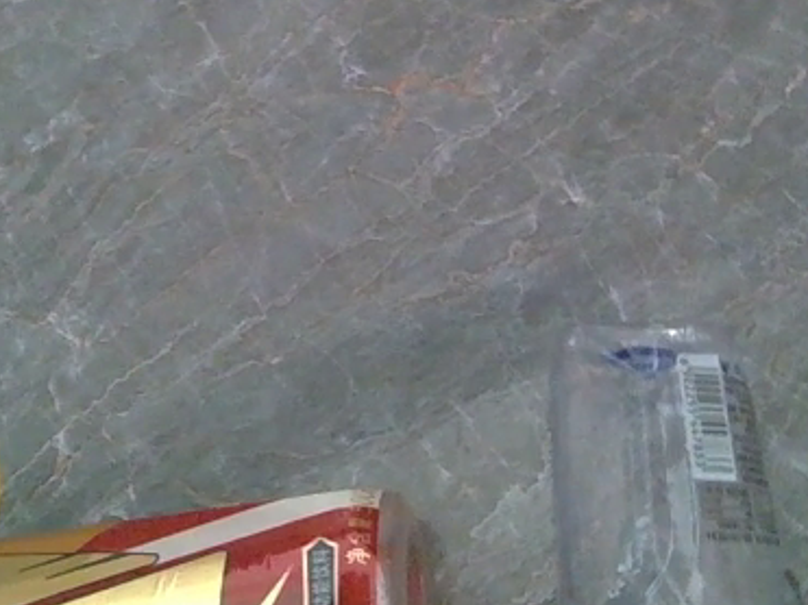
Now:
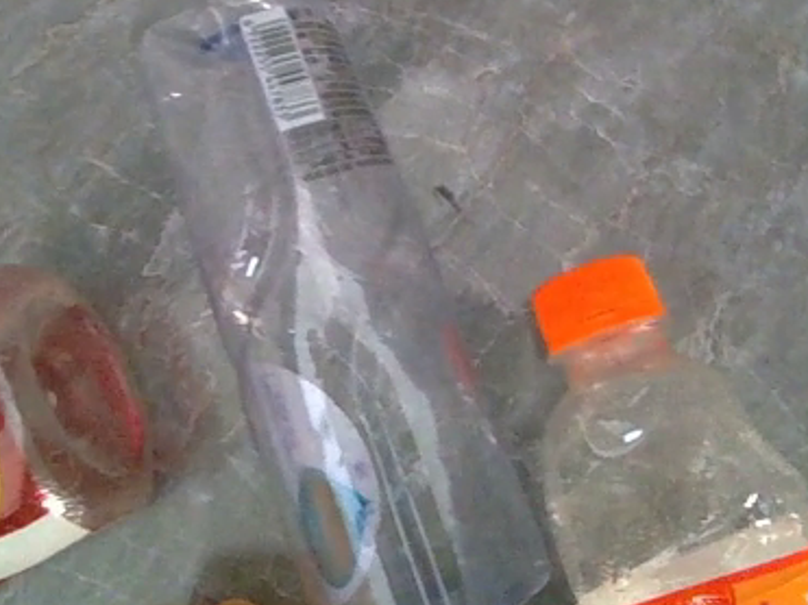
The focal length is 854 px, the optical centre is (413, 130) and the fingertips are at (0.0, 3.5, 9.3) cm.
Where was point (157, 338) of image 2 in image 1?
out of view
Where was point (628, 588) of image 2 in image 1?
out of view
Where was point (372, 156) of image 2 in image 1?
[769, 533]
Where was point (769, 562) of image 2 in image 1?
out of view
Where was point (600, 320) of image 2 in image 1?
out of view
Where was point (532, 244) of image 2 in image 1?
out of view
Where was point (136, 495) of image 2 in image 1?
out of view
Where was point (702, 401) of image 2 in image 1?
out of view
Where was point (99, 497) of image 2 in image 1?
out of view
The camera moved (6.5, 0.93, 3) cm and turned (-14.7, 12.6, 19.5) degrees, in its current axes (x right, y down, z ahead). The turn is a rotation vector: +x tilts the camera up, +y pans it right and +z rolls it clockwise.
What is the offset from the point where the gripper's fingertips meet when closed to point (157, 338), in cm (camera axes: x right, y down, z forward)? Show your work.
In image 1: out of view, so can't triangulate
Depth: about 23.9 cm
Right of the camera = (x - centre x) * depth / focal length = (157 - 413) * 23.9 / 854 = -7.2 cm
Down from the camera = (y - centre y) * depth / focal length = (338 - 130) * 23.9 / 854 = 5.8 cm
Offset = (right, down, depth) - fingertips = (-7.2, 5.8, 23.9) - (0.0, 3.5, 9.3) = (-7.2, 2.3, 14.6) cm
Would closing now pinch that exact spot? no
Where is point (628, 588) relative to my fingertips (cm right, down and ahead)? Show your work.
In image 1: out of view, so can't triangulate
Depth: about 17.3 cm
Right of the camera = (x - centre x) * depth / focal length = (628 - 413) * 17.3 / 854 = 4.4 cm
Down from the camera = (y - centre y) * depth / focal length = (588 - 130) * 17.3 / 854 = 9.3 cm
Offset = (right, down, depth) - fingertips = (4.4, 9.3, 17.3) - (0.0, 3.5, 9.3) = (4.4, 5.8, 8.0) cm
Would closing now pinch that exact spot? no
